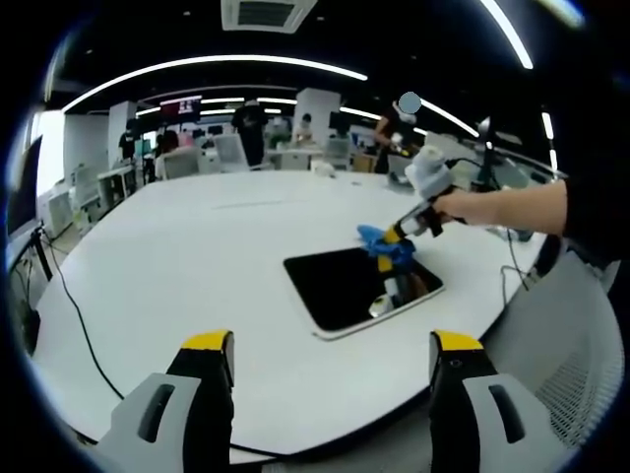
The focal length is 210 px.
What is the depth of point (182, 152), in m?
1.43
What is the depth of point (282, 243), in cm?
37.5
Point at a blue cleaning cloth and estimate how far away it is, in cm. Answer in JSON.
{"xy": [401, 251], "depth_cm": 36.0}
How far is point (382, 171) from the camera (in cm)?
163.7
